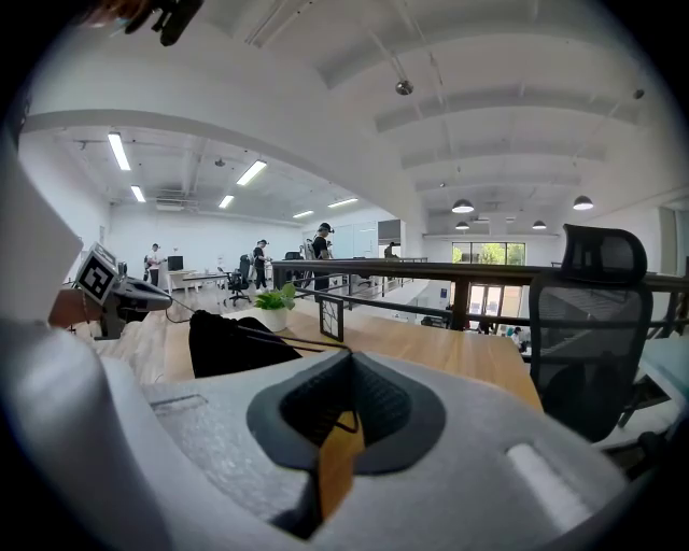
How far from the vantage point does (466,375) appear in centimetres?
30.8

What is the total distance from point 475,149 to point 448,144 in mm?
631

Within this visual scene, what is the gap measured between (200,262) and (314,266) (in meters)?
5.13

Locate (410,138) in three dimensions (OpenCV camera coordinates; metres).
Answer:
(1.315, -2.771, 2.756)

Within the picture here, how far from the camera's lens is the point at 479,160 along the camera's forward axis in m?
2.69

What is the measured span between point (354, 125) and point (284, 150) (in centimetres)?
159.5

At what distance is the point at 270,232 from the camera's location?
5423 millimetres

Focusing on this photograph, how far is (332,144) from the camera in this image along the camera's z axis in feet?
6.19

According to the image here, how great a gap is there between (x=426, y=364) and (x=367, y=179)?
2.94 m

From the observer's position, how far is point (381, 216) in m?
5.12

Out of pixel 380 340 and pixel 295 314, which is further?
pixel 295 314

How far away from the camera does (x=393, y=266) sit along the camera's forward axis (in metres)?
0.80

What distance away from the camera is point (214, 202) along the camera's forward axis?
412.8cm

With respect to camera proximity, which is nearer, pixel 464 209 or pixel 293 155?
pixel 293 155

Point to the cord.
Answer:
(281, 339)

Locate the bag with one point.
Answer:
(229, 339)

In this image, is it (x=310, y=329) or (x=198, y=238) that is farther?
(x=198, y=238)

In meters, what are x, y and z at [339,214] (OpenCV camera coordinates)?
(-0.306, -1.957, 5.615)

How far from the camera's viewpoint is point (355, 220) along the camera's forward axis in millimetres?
5410
